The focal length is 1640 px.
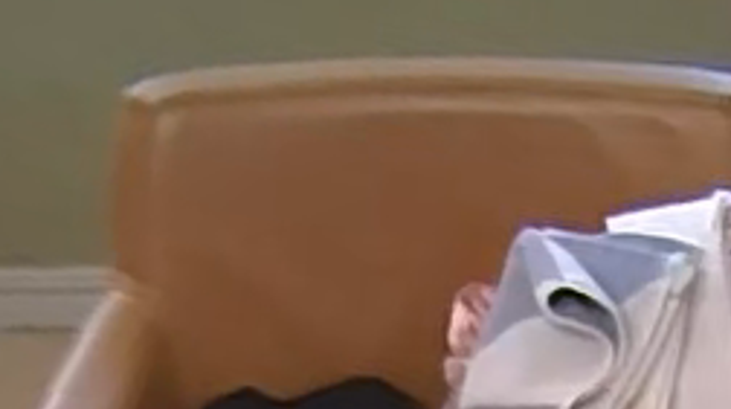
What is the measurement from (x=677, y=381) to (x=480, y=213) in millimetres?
285

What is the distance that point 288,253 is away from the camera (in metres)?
1.453

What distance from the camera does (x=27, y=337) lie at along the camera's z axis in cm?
269.2

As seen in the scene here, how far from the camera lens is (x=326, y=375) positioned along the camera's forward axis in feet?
4.845

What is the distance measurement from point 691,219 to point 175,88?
46.1 cm

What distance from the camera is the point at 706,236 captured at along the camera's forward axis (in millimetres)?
1281

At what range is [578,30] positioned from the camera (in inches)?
97.82

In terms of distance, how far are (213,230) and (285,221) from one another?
63mm

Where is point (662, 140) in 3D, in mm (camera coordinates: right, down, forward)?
(258, -56, 1418)

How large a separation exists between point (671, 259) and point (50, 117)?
1520mm

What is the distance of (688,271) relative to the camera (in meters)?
1.250

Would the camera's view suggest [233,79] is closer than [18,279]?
Yes

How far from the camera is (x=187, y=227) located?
1438 millimetres

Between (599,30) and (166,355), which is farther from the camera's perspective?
(599,30)

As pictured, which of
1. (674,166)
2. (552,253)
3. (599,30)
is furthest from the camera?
(599,30)

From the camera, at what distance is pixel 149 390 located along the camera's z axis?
1.456 m

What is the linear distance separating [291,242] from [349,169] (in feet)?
0.270

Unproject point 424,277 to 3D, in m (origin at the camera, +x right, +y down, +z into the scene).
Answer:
(0.053, 0.064, 1.458)

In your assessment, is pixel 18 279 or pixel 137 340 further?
pixel 18 279

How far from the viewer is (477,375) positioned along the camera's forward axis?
129.7 centimetres

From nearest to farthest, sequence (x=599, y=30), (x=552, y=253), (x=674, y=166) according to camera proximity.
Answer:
(x=552, y=253) → (x=674, y=166) → (x=599, y=30)

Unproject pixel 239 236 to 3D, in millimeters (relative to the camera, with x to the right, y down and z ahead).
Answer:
(-110, 28, 1445)

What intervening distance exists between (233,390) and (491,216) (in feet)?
0.913
